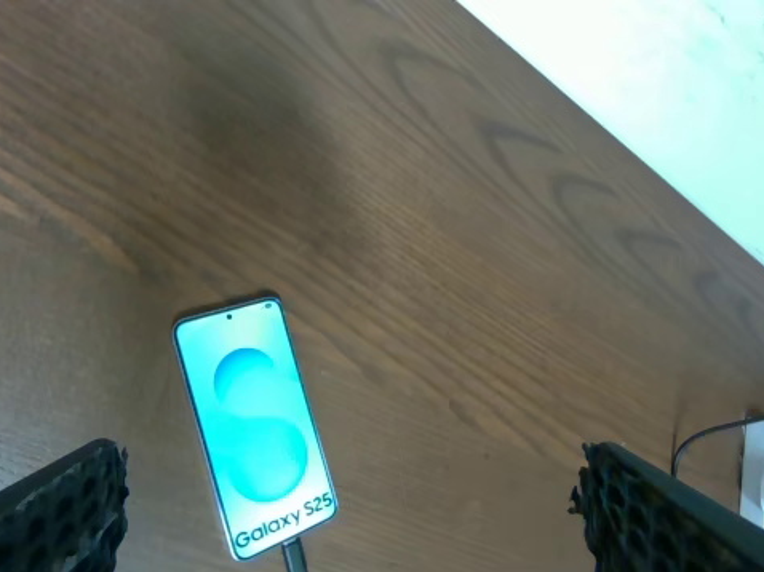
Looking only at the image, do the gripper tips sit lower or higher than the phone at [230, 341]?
lower
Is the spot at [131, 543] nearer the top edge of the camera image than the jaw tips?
no
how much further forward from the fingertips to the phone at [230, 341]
7.8 inches
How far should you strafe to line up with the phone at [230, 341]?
2.9 inches to the left
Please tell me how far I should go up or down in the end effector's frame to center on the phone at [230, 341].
3.7 inches down
